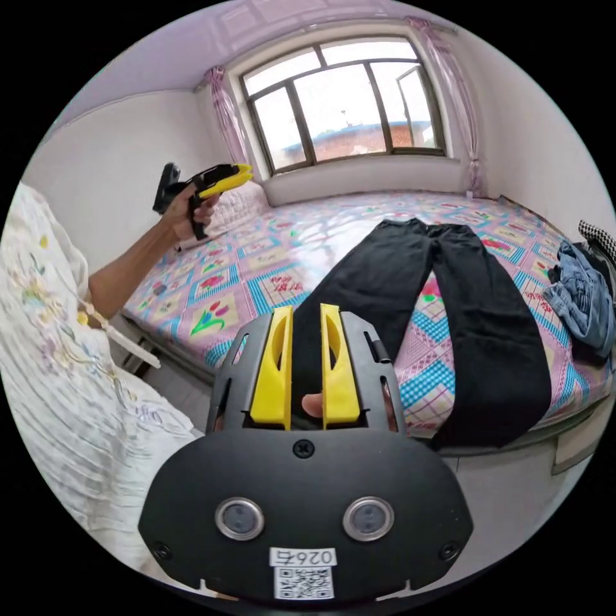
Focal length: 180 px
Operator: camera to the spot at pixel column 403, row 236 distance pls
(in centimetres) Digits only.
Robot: 71.7
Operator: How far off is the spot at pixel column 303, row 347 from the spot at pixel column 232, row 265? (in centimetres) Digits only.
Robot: 73.1
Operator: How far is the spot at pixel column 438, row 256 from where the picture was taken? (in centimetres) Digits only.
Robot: 52.3
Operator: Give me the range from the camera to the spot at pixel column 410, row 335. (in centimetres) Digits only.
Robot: 35.1
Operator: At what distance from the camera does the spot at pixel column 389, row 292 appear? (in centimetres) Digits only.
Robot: 45.0
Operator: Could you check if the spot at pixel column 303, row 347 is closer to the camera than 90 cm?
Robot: Yes.
